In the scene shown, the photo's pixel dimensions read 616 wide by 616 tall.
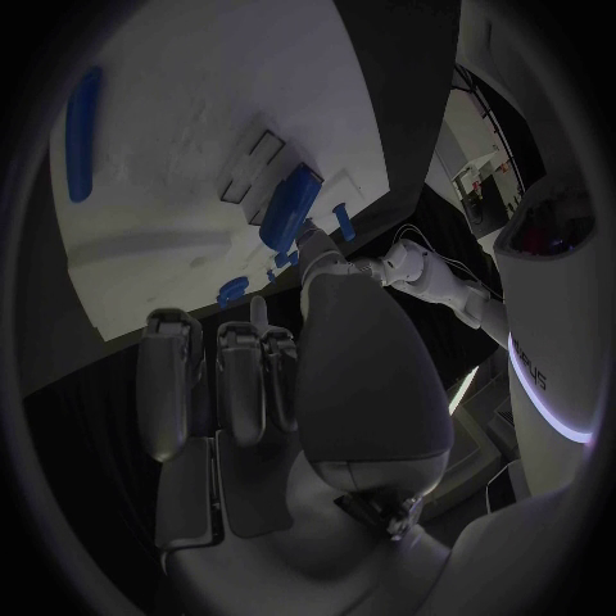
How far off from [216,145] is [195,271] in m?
0.14

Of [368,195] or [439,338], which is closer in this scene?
[368,195]

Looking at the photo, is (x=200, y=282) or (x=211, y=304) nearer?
(x=200, y=282)

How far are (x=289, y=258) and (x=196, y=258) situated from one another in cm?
16.9

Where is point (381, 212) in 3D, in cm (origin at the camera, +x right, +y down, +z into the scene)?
(18.9, -18.3, 36.4)

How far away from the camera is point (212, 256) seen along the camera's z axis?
0.574 feet

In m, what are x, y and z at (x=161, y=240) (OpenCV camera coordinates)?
(-0.120, -0.045, 0.112)

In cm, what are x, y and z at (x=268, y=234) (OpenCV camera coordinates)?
(-2.7, -4.7, 13.2)

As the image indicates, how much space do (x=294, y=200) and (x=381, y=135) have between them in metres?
0.11

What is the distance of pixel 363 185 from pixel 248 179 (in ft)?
0.56

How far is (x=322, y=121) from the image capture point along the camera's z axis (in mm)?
95

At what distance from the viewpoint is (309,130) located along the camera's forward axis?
3.87 inches

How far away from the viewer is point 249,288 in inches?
15.87

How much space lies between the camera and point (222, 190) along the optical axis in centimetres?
10.4

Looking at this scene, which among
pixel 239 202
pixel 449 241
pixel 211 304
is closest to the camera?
pixel 239 202

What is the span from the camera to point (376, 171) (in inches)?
7.27

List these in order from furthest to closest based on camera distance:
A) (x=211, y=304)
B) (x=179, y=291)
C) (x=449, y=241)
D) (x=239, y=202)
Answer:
(x=449, y=241) > (x=211, y=304) > (x=179, y=291) > (x=239, y=202)

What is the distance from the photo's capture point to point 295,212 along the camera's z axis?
0.403 feet

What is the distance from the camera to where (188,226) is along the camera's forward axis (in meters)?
0.12

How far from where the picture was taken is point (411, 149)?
163 mm

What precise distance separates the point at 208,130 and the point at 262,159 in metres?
0.04

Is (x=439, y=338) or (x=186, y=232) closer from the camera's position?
(x=186, y=232)

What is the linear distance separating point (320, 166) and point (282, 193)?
51 millimetres
